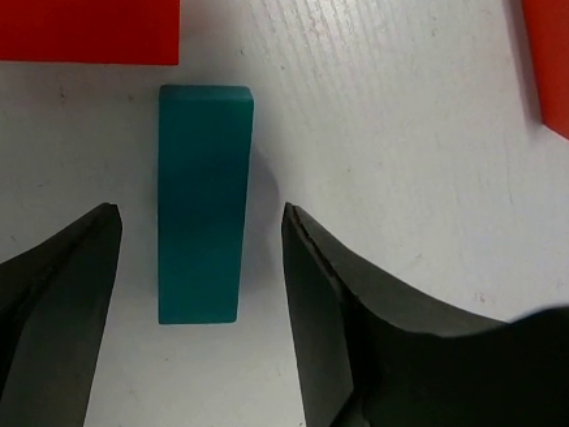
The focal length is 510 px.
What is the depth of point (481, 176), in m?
0.163
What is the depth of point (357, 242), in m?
0.170
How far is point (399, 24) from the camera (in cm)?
14.0
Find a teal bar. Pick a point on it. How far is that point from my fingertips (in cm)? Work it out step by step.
Where the fingertips would meet: at (200, 216), depth: about 14.9 cm
Teal bar: at (205, 123), depth: about 13.5 cm
Forward = object depth - fingertip depth = 13.5 - 14.9 = -1.4 cm
Right of the fingertips: about 0.2 cm
Down from the fingertips: about -2.6 cm
Distance = sqrt(forward^2 + right^2 + down^2) = sqrt((-1.4)^2 + 0.2^2 + (-2.6)^2) = 3.0 cm
